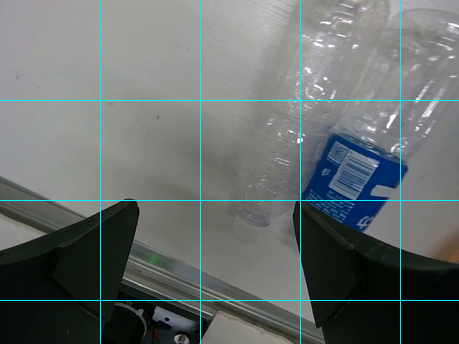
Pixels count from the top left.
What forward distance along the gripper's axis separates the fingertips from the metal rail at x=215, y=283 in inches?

1.0 inches.

